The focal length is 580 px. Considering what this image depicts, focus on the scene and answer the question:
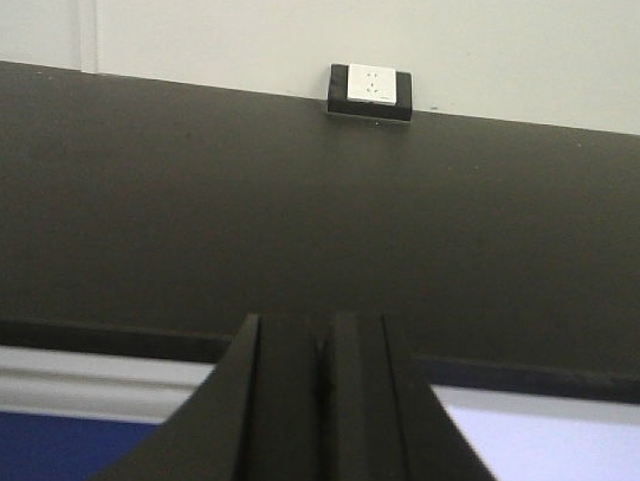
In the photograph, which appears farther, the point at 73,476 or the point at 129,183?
the point at 129,183

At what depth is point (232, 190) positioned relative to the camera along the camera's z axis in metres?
0.635

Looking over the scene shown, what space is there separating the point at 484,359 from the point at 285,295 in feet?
0.507

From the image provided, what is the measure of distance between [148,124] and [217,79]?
29.0cm

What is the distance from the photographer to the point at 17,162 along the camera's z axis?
2.074 ft

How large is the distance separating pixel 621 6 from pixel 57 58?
3.276 feet

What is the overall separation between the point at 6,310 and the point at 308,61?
763 millimetres

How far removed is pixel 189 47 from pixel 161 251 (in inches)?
25.53

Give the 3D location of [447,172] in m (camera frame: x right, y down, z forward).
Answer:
(0.172, -0.091, 0.779)

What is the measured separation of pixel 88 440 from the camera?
1.616ft

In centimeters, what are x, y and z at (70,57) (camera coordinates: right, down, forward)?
(-44.8, -32.9, 103.9)

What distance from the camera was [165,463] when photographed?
74 mm

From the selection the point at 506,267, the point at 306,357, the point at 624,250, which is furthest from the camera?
the point at 624,250

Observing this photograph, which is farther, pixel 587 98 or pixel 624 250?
pixel 587 98

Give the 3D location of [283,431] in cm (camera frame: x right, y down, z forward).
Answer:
(-0.5, 2.8, 8.8)

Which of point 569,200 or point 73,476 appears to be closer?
point 73,476

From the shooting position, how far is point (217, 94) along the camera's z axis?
39.54 inches

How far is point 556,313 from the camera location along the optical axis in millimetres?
488

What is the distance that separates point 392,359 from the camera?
10.2cm

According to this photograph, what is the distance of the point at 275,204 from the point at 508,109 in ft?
2.129

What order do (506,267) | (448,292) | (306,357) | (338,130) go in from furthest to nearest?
(338,130)
(506,267)
(448,292)
(306,357)

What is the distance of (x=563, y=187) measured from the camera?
0.777m

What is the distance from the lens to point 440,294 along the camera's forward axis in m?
0.492
